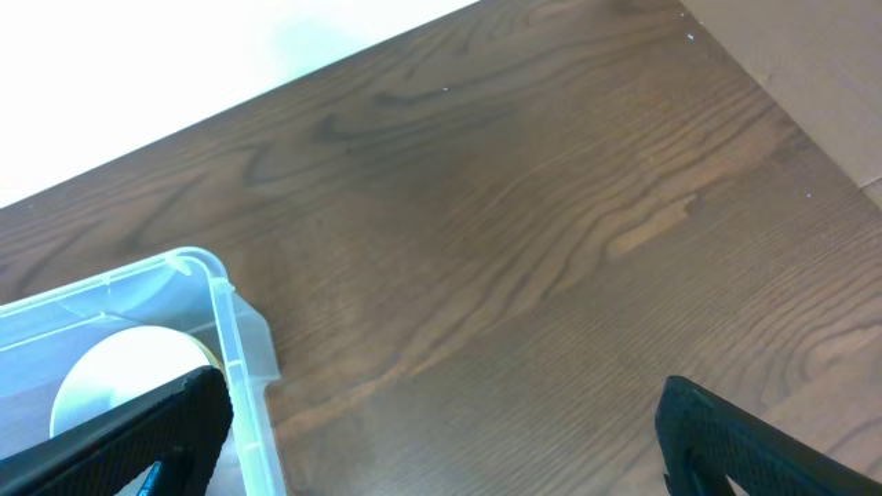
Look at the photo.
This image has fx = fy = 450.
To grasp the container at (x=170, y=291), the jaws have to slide left.
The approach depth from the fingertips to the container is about 206 mm.
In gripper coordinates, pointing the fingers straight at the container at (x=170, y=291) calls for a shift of 195 mm left and 92 mm down.
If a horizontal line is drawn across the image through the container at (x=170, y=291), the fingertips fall below it.
